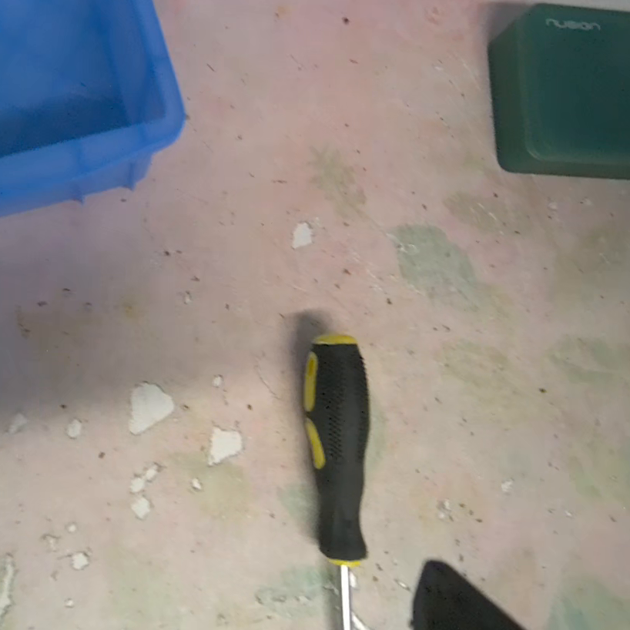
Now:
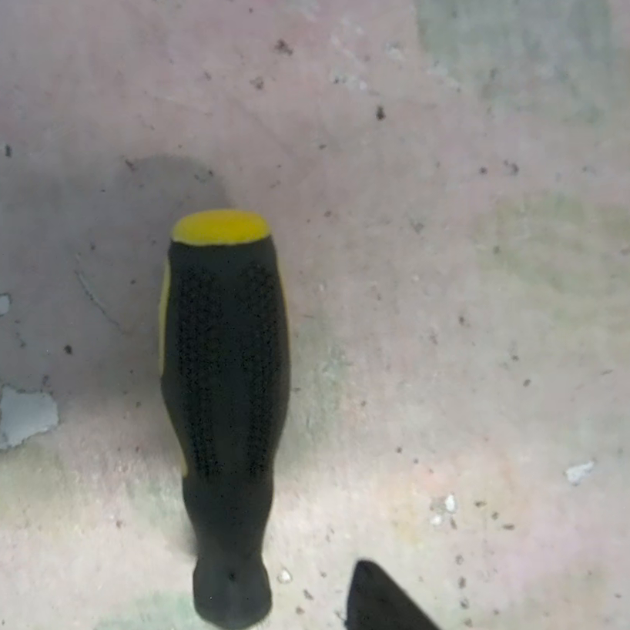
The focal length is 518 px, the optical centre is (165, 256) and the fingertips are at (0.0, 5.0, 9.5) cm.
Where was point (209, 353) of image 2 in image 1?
[335, 394]
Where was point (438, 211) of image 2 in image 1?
[419, 346]
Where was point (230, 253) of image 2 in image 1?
[345, 347]
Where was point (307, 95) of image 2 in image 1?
[358, 292]
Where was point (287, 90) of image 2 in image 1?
[349, 289]
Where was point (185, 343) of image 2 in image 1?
[325, 393]
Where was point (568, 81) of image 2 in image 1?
[462, 294]
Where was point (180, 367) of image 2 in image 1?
[322, 405]
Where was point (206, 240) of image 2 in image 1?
[333, 342]
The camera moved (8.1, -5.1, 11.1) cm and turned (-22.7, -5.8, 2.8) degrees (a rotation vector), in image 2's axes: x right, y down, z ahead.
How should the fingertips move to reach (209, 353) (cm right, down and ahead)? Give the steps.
Same point in image 1: (335, 394)
Lens distortion: small
With the camera's turn undone = (335, 394) rotated by (22.7, 5.8, -2.8) degrees = (393, 176)
Parallax in x = 393 − 209 = 184 px
Pixels from centre = 393 − 165 = 228 px
Depth = (focal length × move right − pixels from centre × move ahead) / parallax = (518 × 8.1 − 228 × 11.1) / 184 = (4195.8 − 2530.8) / 184 = 1665 / 184 = 9.0 cm
Right of the camera = (x − centre x) × depth / focal length = (209 − 165) × 9.0 / 518 = 0.8 cm
Down from the camera = (y − centre y) × depth / focal length = (353 − 256) × 9.0 / 518 = 1.7 cm
Offset = (right, down, depth) − fingertips = (0.8, 1.7, 9.0) − (0.0, 5.0, 9.5) = (0.8, -3.3, -0.5) cm
Is that point where the fingertips would close? no
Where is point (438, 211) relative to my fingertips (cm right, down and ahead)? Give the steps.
Same point in image 1: (419, 346)
Lens distortion: small, but non-square pixels can throw off triangulation
Depth ≈ 10.6 cm
Right of the camera = (x − centre x) × depth / focal length = (438 − 165) × 10.6 / 518 = 5.6 cm
Down from the camera = (y − centre y) × depth / focal length = (211 − 256) × 10.6 / 518 = -0.9 cm
Offset = (right, down, depth) − fingertips = (5.6, -0.9, 10.6) − (0.0, 5.0, 9.5) = (5.6, -5.9, 1.1) cm
Is that point where the fingertips would close? no
